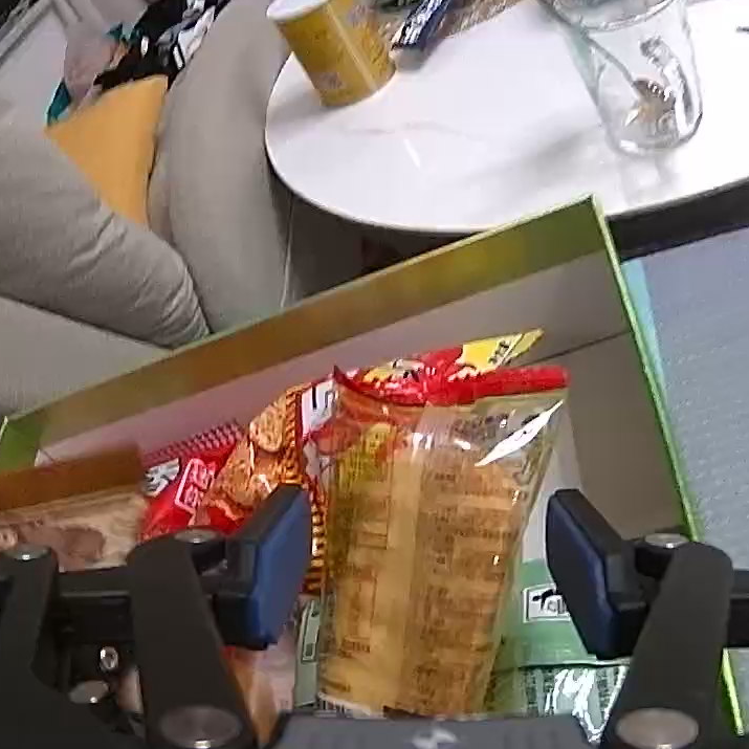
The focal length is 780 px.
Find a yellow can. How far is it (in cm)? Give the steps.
Position in the image: (317, 14)
Edge pixels: (298, 58), (370, 19)
Span in the image = √((370 - 298)² + (58 - 19)²) = 82 px
Physical span ≈ 7.7 cm
Depth = focal length × physical span / span in the image = 780 × 7.7 / 82 = 73.2 cm
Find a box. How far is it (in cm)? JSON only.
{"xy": [545, 274], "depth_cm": 26.6}
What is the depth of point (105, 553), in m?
0.170
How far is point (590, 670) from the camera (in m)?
0.168
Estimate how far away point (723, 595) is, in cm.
7.9
